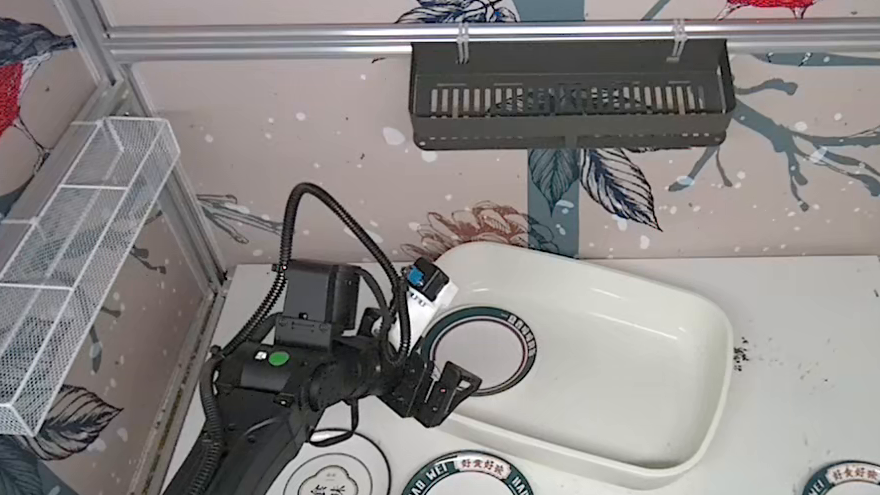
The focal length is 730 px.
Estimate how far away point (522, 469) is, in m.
0.98
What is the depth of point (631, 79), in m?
0.98
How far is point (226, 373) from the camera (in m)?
0.56
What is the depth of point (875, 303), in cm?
119.7
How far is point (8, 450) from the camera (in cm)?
80.3
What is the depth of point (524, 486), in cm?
96.1
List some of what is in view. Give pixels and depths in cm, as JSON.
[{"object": "green red ring plate", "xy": [518, 325], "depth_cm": 113.0}, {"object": "white plastic bin", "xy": [632, 384], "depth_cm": 106.6}, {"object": "black hanging wire basket", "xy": [462, 89], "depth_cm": 96.2}]
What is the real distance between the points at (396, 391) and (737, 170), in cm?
70.3
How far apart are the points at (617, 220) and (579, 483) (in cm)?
46.6
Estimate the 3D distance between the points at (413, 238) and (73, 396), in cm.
55.1
